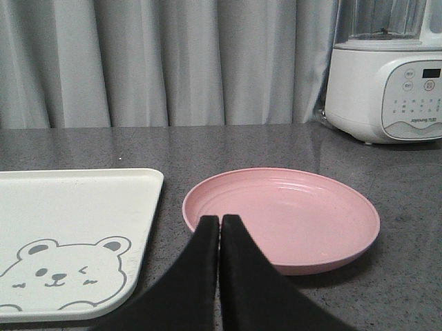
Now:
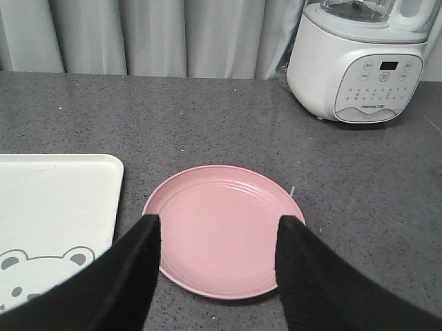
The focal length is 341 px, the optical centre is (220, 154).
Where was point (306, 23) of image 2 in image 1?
[337, 52]
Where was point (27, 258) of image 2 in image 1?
[58, 246]
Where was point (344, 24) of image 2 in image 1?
[376, 42]
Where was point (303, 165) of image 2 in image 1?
[358, 176]
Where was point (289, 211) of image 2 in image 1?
[350, 199]
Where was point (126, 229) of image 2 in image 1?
[166, 224]
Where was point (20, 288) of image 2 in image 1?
[45, 269]
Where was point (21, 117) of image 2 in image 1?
[67, 154]
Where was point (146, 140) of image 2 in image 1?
[186, 164]
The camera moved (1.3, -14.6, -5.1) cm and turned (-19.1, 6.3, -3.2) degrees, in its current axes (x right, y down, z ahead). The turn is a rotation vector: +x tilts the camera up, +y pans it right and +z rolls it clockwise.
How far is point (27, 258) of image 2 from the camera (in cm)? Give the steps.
Match in image 1: (58, 246)
Lens distortion: small
With the camera's turn undone = (58, 246) rotated by (19.1, -6.3, 3.2) degrees = (13, 122)
Shift in y = 122 - 258 = -136 px
Pixels from centre = 122 - 154 = -32 px
Depth = (focal length * move down - pixels from centre * move ahead) / shift = (341 * (-14.6) - (-32) * (-5.1)) / (-136) = (-4978.6 - 163.2) / (-136) = -5141.8 / (-136) = 37.8 cm
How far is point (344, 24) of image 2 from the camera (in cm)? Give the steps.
Match in image 1: (376, 42)
Lens distortion: small
With the camera's turn undone = (376, 42) rotated by (19.1, -6.3, 3.2) degrees = (366, -86)
Shift in y = -86 - 24 = -110 px
Pixels from centre = -86 - 154 = -240 px
Depth = (focal length * move down - pixels from centre * move ahead) / shift = (341 * (-14.6) - (-240) * (-5.1)) / (-110) = (-4978.6 - 1224) / (-110) = -6202.6 / (-110) = 56.4 cm
